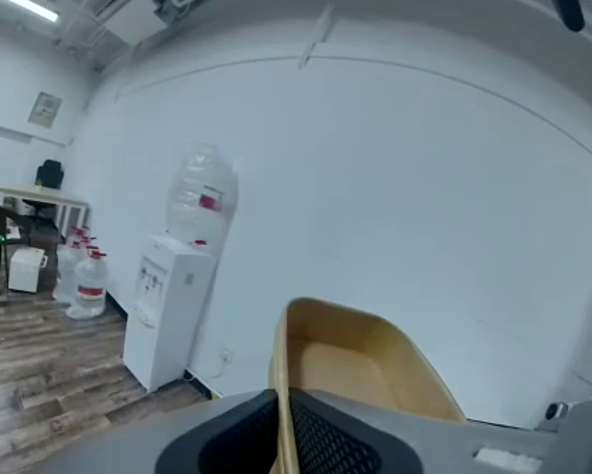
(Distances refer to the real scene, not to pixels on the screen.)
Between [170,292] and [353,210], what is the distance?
0.946 metres

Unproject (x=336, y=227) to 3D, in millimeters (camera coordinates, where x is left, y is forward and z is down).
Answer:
(-186, 975, -47)

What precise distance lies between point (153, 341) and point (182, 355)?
0.272 m

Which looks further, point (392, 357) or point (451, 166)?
point (451, 166)

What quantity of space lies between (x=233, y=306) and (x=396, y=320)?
814mm

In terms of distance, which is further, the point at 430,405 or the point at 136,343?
the point at 136,343

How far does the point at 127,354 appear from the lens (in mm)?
943

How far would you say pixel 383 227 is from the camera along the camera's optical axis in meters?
0.907

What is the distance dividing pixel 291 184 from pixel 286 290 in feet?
1.744

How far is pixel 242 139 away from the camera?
4.122 feet

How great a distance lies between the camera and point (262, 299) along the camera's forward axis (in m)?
1.030

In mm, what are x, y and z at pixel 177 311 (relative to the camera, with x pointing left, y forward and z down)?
(622, 965, 374)

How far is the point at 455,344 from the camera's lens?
710 millimetres

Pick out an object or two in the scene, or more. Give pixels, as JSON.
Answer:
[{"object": "water dispenser", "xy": [170, 306]}]

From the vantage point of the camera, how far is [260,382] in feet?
3.098

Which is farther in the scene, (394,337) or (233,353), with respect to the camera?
(233,353)

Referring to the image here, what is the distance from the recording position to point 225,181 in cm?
110.9

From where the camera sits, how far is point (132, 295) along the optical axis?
55.64 inches
